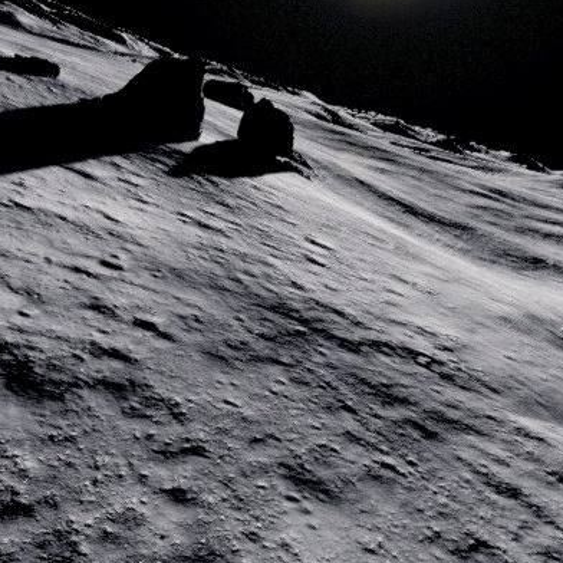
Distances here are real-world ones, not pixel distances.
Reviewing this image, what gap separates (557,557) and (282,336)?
842cm

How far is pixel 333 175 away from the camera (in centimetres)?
6743

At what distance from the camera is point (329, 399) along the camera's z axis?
11917 mm

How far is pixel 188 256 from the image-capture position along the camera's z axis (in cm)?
1725

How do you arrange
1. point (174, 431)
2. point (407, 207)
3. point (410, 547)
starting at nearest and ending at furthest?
1. point (410, 547)
2. point (174, 431)
3. point (407, 207)

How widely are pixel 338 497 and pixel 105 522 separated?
13.4 feet

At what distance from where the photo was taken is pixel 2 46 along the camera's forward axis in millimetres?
48559

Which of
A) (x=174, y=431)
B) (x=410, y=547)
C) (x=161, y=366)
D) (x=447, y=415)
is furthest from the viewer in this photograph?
(x=447, y=415)

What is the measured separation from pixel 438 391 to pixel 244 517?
7.56 meters

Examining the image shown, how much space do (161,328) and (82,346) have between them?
202cm

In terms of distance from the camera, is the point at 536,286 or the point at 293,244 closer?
the point at 293,244

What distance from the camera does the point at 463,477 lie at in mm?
10551

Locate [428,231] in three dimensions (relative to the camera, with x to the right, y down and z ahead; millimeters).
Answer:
(21992, -7413, 65618)

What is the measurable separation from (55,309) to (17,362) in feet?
7.26

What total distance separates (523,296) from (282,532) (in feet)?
105

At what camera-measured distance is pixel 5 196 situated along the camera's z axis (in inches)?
697

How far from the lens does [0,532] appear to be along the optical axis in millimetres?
7301

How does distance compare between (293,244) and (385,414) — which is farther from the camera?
(293,244)

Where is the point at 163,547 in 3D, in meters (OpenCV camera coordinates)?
(-1.72, 4.00, 7.63)

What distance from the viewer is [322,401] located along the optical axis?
38.7 feet

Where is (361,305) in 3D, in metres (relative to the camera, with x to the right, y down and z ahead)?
(3.17, 0.89, 17.78)

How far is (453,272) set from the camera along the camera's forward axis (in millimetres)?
30127

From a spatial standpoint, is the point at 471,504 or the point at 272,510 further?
the point at 471,504
